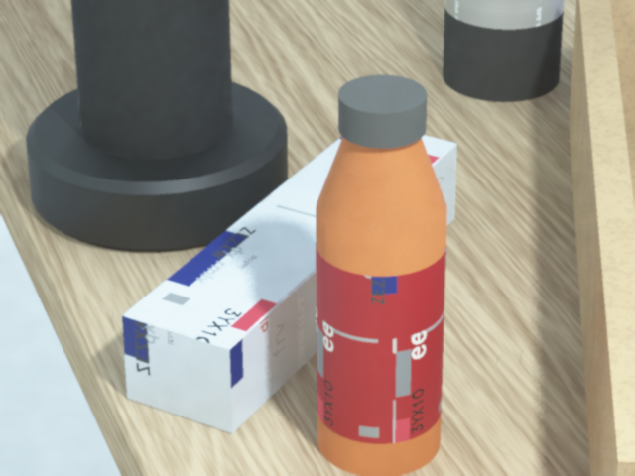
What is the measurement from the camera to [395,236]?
26.00 inches

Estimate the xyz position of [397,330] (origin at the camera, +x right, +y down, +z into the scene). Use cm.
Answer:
(2.8, 3.2, 67.9)

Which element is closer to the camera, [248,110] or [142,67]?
[142,67]

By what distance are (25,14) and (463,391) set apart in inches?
16.88

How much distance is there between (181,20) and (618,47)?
222 mm

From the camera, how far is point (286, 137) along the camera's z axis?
878 mm

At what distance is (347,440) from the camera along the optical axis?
706 mm

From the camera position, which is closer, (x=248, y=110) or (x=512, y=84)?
(x=248, y=110)

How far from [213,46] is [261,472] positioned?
0.213m

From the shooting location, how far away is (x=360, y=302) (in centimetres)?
67.4

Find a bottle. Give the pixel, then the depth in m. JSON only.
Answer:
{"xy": [380, 285], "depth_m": 0.669}

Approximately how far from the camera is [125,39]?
824mm

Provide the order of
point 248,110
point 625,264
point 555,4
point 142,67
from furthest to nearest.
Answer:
point 555,4
point 248,110
point 142,67
point 625,264

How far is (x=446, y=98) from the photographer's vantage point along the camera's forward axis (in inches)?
38.67

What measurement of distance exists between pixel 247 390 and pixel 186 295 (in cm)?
4.4

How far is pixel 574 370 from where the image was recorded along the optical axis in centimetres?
77.0

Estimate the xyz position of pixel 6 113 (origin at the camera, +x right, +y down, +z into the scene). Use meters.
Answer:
(-0.155, -0.062, 0.971)

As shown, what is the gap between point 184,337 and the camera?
0.723m
